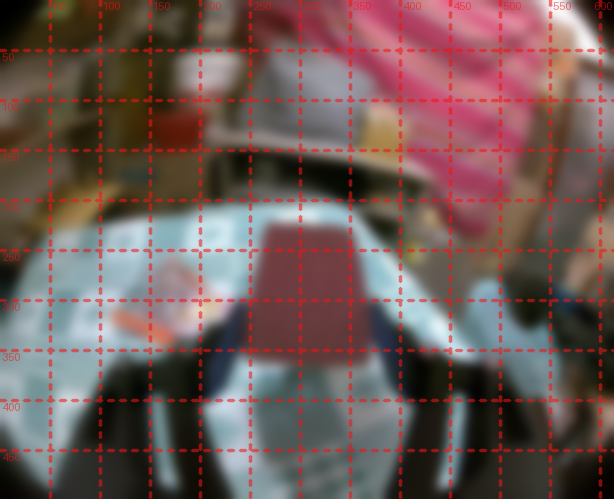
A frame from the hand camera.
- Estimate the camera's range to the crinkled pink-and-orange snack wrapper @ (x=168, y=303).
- About 0.222 m.
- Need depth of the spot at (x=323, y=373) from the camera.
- Approximately 0.215 m.
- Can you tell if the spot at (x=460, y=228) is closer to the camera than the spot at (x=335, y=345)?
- no
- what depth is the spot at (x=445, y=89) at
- It's about 0.836 m away.
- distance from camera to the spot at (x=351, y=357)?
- I'd estimate 0.096 m.
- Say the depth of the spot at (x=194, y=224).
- Depth: 0.374 m.
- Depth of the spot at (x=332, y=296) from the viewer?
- I'd estimate 0.113 m.
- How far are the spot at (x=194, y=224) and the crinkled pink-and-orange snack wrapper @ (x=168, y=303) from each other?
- Roughly 0.186 m in a straight line.
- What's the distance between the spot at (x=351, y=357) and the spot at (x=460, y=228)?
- 1.621 m
